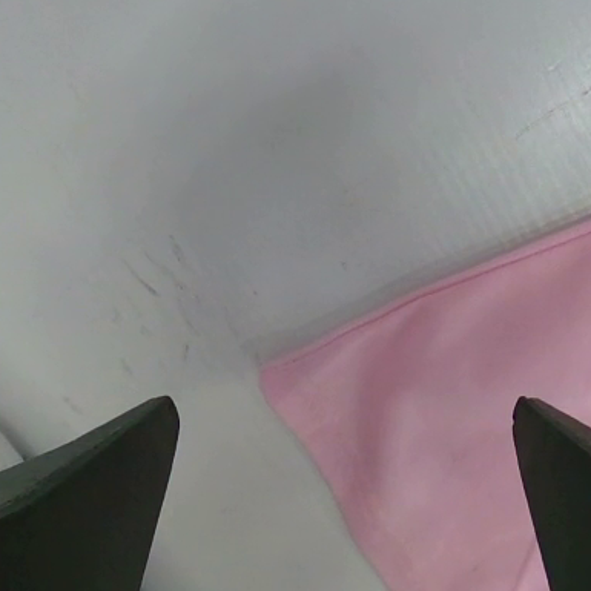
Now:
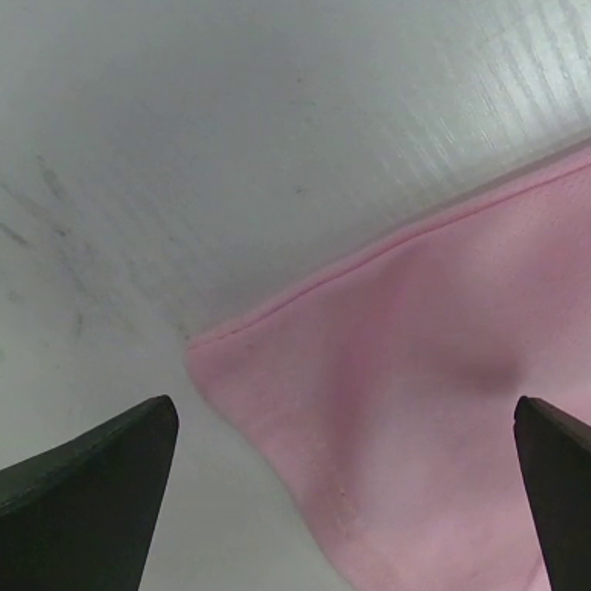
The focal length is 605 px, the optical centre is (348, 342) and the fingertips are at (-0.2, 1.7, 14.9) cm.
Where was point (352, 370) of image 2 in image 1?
[383, 390]
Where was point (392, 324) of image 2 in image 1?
[415, 356]
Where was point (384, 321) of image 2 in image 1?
[409, 353]
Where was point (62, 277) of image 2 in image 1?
[177, 317]
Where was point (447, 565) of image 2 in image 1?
[452, 558]
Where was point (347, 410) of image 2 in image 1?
[377, 422]
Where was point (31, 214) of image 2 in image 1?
[161, 273]
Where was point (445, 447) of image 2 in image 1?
[455, 454]
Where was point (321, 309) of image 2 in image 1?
[361, 344]
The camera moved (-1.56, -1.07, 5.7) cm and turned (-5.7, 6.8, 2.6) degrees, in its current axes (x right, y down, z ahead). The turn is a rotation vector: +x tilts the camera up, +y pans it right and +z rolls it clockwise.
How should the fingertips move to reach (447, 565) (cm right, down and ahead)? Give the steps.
Same point in image 1: (452, 558)
Lens distortion: small
With the camera's turn undone = (452, 558) rotated by (5.7, -6.8, -2.6) degrees = (385, 487)
Parallax in y = 487 − 565 = -78 px
Pixels from centre = 487 − 342 = 145 px
Depth = (focal length × move down − pixels from centre × move ahead) / parallax = (605 × (-1.07) − 145 × 5.7) / (-78) = (-647.35 − 826.5) / (-78) = -1473.85 / (-78) = 18.9 cm
Right of the camera = (x − centre x) × depth / focal length = (447 − 348) × 18.9 / 605 = 3.1 cm
Down from the camera = (y − centre y) × depth / focal length = (565 − 342) × 18.9 / 605 = 7.0 cm
From the fingertips = (right, down, depth) − fingertips = (3.1, 7.0, 18.9) − (-0.2, 1.7, 14.9) = (3.3, 5.3, 4.0) cm
Between the fingers? no
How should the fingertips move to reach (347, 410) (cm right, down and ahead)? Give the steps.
Same point in image 1: (377, 422)
Lens distortion: small
With the camera's turn undone = (377, 422) rotated by (5.7, -6.8, -2.6) degrees = (307, 362)
Parallax in y = 362 − 410 = -48 px
Pixels from centre = 362 − 342 = 20 px
Depth = (focal length × move down − pixels from centre × move ahead) / parallax = (605 × (-1.07) − 20 × 5.7) / (-48) = (-647.35 − 114) / (-48) = -761.35 / (-48) = 15.9 cm
Right of the camera = (x − centre x) × depth / focal length = (347 − 348) × 15.9 / 605 = 0.0 cm
Down from the camera = (y − centre y) × depth / focal length = (410 − 342) × 15.9 / 605 = 1.8 cm
From the fingertips = (right, down, depth) − fingertips = (0.0, 1.8, 15.9) − (-0.2, 1.7, 14.9) = (0.2, 0.1, 1.0) cm
Between the fingers? maybe
